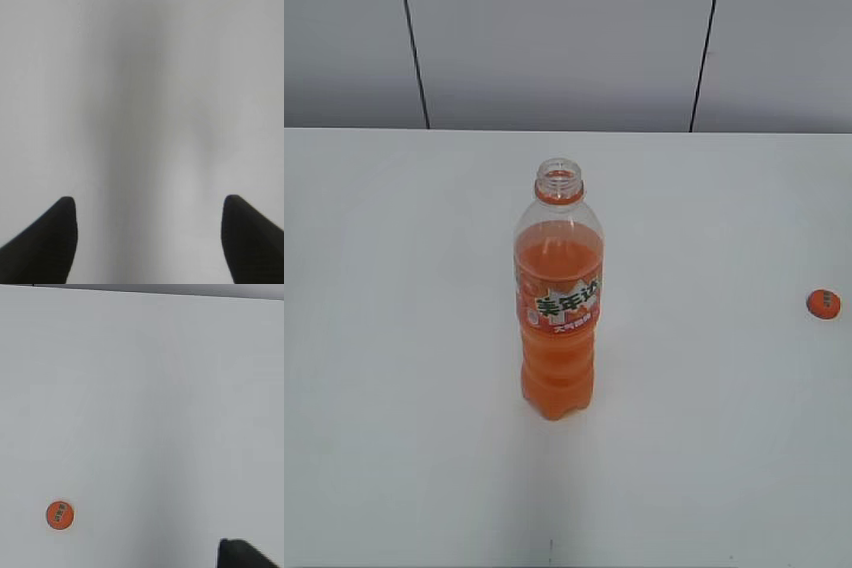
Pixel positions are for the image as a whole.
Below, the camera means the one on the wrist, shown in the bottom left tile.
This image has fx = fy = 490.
Operator: I want to know how far the cap at (59, 516) is from the camera. Tell me briefly.
Robot: The depth of the cap at (59, 516) is 20.8 inches.
Operator: Can I get the width of the cap at (59, 516)? Tell me briefly.
Robot: The width across the cap at (59, 516) works out to 1.2 inches.
